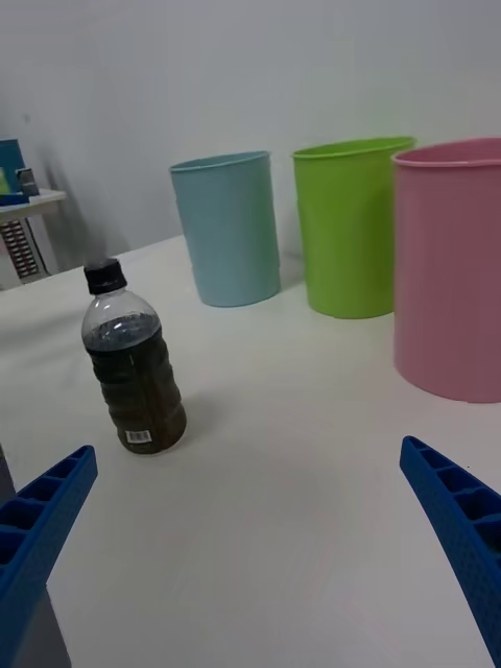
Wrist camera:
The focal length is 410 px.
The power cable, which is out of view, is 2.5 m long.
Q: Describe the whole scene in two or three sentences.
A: A clear plastic bottle of dark liquid stands on a white surface, with light blue, green and pink bins lined up to its right. Two blue gripper fingers reach in from the lower left and lower right edges. A plain pale wall is behind, and part of another table with some items on it shows at the far left.
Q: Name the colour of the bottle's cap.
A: Black
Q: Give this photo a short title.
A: Bottle beside three colourful bins
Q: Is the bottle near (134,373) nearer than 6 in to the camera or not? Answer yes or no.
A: No
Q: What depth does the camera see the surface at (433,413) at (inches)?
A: Maybe 15.4 in.
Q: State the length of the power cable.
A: 2.5 m
